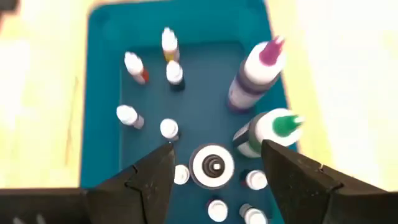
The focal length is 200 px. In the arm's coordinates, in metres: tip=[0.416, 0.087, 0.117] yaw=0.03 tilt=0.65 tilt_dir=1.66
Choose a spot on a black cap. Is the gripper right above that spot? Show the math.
Black cap: at (215, 167)
Going straight down, the gripper lands at: (216, 151)
Gap right in the image ≈ -0.001 m
Gap up in the image ≈ -0.010 m
Image right, in the arm's axes = (cos(yaw), sin(yaw)) = (cos(0.03), sin(0.03)) = (1.000, 0.030)
Image up, in the arm's axes = (-sin(yaw), cos(yaw)) = (-0.030, 1.000)
Move = gap right * image right + gap up * image up = -0.001 * (1.000, 0.030) + (-0.010) * (-0.030, 1.000) = (-0.001, -0.010) m
New position = tip + move = (0.416, 0.087) + (-0.001, -0.010) = (0.415, 0.077) m
Distance to move = sqrt((-0.001)^2 + (-0.010)^2) = 0.010 m
Lined up (within 0.02 m)? 0.010 < 0.02, so yes
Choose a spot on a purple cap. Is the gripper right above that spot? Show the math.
Purple cap: at (270, 53)
Going straight down, the gripper lands at: (216, 151)
Gap right in the image ≈ 0.040 m
Gap up in the image ≈ 0.068 m
Image right, in the arm's axes = (cos(yaw), sin(yaw)) = (cos(0.03), sin(0.03)) = (1.000, 0.030)
Image up, in the arm's axes = (-sin(yaw), cos(yaw)) = (-0.030, 1.000)
Move = gap right * image right + gap up * image up = 0.040 * (1.000, 0.030) + 0.068 * (-0.030, 1.000) = (0.038, 0.069) m
New position = tip + move = (0.416, 0.087) + (0.038, 0.069) = (0.454, 0.156) m
Distance to move = sqrt(0.038^2 + 0.069^2) = 0.079 m
Lined up (within 0.02 m)? 0.079 >= 0.02, so no
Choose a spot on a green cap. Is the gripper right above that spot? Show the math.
Green cap: at (286, 126)
Going straight down, the gripper lands at: (216, 151)
Gap right in the image ≈ 0.044 m
Gap up in the image ≈ 0.016 m
Image right, in the arm's axes = (cos(yaw), sin(yaw)) = (cos(0.03), sin(0.03)) = (1.000, 0.030)
Image up, in the arm's axes = (-sin(yaw), cos(yaw)) = (-0.030, 1.000)
Move = gap right * image right + gap up * image up = 0.044 * (1.000, 0.030) + 0.016 * (-0.030, 1.000) = (0.044, 0.017) m
New position = tip + move = (0.416, 0.087) + (0.044, 0.017) = (0.460, 0.104) m
Distance to move = sqrt(0.044^2 + 0.017^2) = 0.047 m
Lined up (within 0.02 m)? 0.047 >= 0.02, so no
